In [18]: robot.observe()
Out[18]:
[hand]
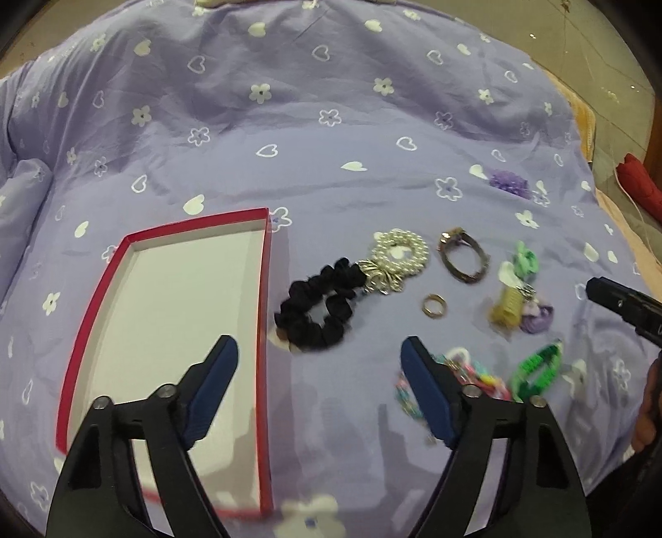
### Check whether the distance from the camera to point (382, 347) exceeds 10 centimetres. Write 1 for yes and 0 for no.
1

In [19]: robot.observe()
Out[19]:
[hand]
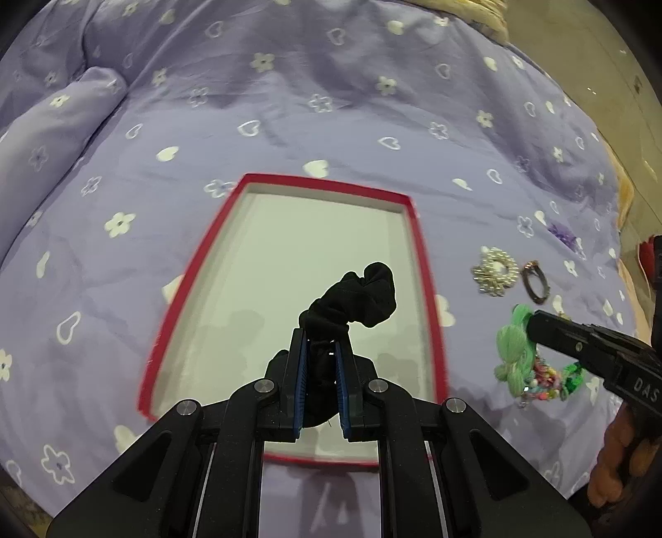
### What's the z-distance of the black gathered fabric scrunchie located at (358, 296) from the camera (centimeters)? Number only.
12

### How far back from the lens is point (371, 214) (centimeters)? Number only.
31

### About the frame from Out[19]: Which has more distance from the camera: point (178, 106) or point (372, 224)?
point (178, 106)

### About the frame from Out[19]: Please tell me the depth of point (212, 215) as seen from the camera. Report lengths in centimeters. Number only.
27

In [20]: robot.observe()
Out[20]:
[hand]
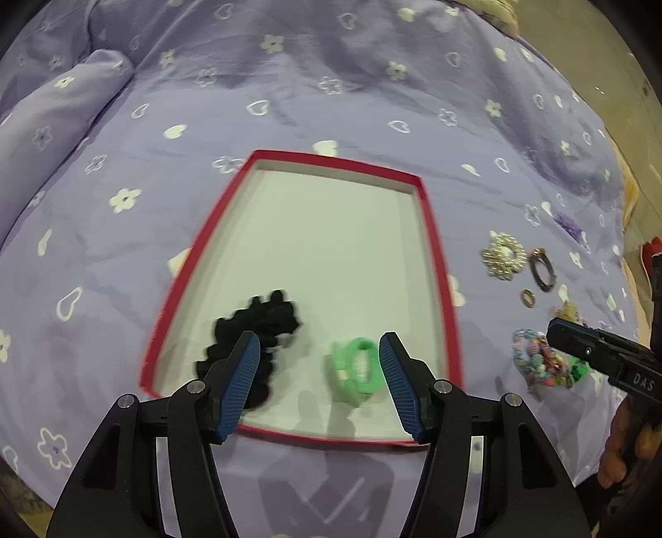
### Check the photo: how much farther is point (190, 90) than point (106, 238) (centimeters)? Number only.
14

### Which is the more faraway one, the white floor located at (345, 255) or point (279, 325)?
white floor located at (345, 255)

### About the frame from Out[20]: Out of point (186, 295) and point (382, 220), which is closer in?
point (186, 295)

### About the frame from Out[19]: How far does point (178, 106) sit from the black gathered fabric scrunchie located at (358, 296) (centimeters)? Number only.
50

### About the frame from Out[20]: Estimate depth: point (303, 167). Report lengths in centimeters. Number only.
30

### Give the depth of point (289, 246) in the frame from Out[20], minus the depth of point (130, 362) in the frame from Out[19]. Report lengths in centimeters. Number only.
8

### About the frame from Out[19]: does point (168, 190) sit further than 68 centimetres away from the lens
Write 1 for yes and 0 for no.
0

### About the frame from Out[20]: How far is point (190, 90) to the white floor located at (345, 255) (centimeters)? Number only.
43

